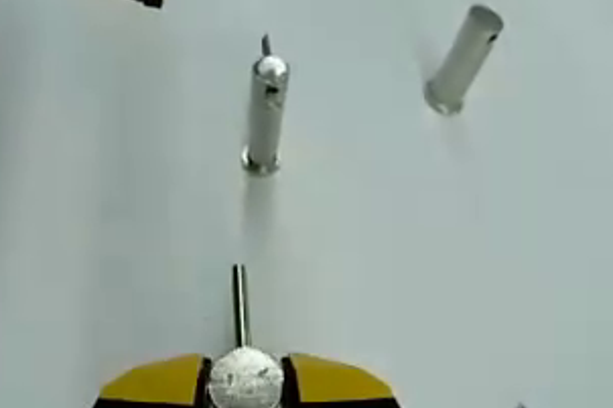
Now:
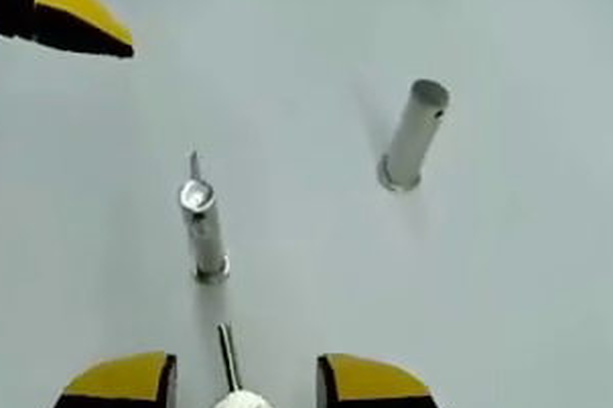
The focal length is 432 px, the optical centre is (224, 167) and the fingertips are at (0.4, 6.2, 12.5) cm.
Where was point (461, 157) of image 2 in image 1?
[502, 93]
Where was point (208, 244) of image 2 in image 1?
[268, 126]
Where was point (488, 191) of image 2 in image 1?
[523, 126]
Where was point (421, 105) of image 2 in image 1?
[477, 26]
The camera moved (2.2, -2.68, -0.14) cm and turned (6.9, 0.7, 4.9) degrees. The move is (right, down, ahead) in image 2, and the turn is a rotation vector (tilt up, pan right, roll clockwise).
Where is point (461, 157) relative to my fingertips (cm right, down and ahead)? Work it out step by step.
Same point in image 1: (502, 93)
Lens distortion: too large to triangulate
Depth by eye ≈ 23.9 cm
Right of the camera ≈ 14.7 cm
Down from the camera ≈ -0.6 cm
Offset = (right, down, depth) - fingertips = (14.7, -0.6, 23.9) - (0.4, 6.2, 12.5) = (14.3, -6.8, 11.4) cm
Would the fingertips close on that exact spot? no
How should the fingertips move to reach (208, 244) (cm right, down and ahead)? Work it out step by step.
Same point in image 1: (268, 126)
Lens distortion: small
Without the rotation = (268, 126) rotated by (-6.9, -0.7, -4.9) degrees = (261, 175)
Disparity in y = 175 - 244 = -69 px
Pixels from centre = 175 - 167 = 8 px
Depth = (focal length * move down - pixels from centre * move ahead) / disparity = (432 * (-2.68) - 8 * (-0.14)) / (-69) = (-1157.76 - (-1.12)) / (-69) = -1156.64 / (-69) = 16.8 cm
Right of the camera = (x - centre x) * depth / focal length = (208 - 224) * 16.8 / 432 = -0.6 cm
Down from the camera = (y - centre y) * depth / focal length = (244 - 167) * 16.8 / 432 = 3.0 cm
Offset = (right, down, depth) - fingertips = (-0.6, 3.0, 16.8) - (0.4, 6.2, 12.5) = (-1.0, -3.2, 4.3) cm
Would the fingertips close on that exact spot? no
